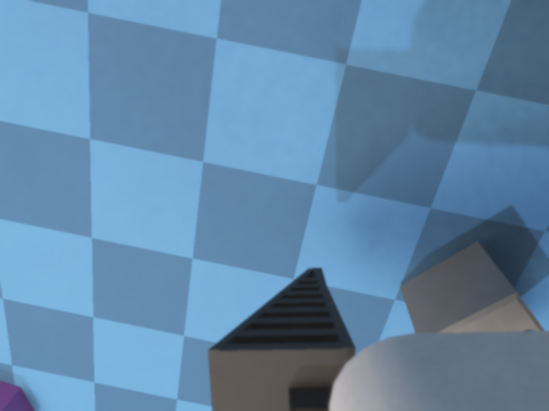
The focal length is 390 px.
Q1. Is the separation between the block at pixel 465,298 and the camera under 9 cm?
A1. No.

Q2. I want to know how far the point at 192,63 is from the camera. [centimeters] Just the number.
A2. 14

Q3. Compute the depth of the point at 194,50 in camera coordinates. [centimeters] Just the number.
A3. 13

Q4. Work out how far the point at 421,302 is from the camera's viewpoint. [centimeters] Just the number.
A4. 15

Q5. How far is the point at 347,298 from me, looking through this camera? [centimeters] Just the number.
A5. 17

